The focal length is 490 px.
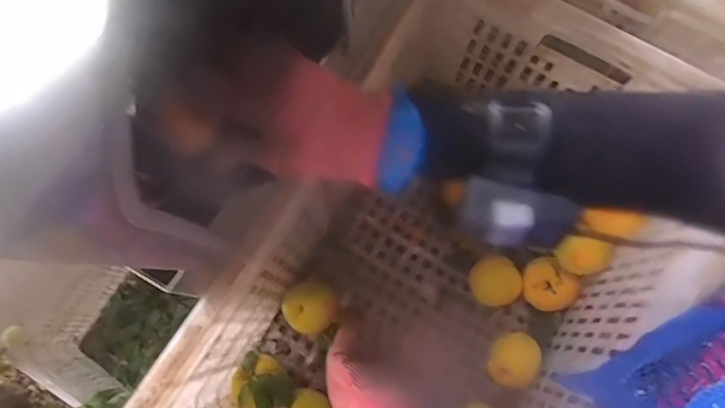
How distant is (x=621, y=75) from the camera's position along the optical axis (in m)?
0.481

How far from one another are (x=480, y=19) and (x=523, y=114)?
10.21 inches

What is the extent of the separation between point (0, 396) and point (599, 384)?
149.6 cm

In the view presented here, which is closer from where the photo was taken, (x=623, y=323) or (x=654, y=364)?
(x=654, y=364)

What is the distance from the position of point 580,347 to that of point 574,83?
0.921ft

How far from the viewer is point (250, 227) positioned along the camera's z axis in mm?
401

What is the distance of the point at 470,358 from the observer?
63.8cm

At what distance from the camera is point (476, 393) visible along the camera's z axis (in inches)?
24.57

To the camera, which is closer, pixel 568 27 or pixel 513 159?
pixel 513 159

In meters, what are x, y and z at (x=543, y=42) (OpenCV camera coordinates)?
(0.182, -0.162, 0.496)

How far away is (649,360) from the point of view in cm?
31.6

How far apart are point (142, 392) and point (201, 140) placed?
0.693ft

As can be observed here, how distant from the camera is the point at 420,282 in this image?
0.665 metres

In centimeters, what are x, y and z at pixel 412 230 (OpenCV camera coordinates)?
(6.9, 3.7, 68.0)

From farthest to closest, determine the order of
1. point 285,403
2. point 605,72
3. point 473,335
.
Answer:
point 473,335
point 285,403
point 605,72

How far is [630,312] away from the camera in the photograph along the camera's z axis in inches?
18.94

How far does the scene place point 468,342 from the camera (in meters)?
0.643

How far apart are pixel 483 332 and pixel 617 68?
35.3 centimetres

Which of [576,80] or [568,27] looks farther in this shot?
[576,80]

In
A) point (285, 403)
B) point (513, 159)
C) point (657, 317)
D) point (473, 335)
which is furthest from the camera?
point (473, 335)

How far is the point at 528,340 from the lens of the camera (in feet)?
1.979

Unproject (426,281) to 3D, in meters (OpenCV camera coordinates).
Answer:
(0.087, 0.105, 0.665)

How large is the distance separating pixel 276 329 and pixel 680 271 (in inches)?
17.97
